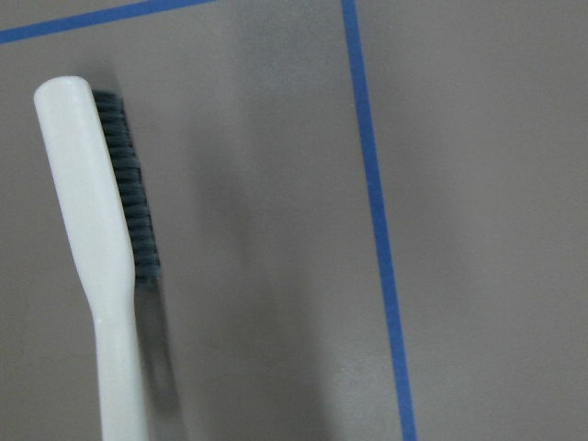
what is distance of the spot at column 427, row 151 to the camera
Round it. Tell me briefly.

About 12 inches.

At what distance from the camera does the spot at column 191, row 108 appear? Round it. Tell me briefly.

Somewhere near 13 inches.

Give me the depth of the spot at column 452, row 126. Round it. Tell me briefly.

Roughly 12 inches from the viewpoint.

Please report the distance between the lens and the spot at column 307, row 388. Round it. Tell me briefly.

12 inches.

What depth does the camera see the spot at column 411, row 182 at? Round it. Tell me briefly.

It's about 12 inches away.

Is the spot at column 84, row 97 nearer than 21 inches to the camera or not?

Yep.

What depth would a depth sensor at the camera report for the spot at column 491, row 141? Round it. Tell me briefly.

About 12 inches.

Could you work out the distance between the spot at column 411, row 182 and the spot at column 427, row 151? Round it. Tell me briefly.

It's about 1 inch.

